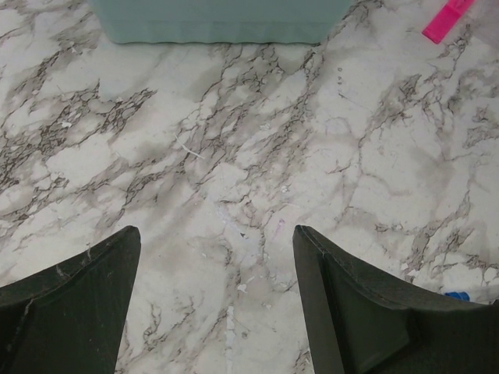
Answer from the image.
Depth-wise, along the approach, the teal bin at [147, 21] lies in front of the fingers by twenty-five centimetres.
To reach the teal bin, the hand has to go left.
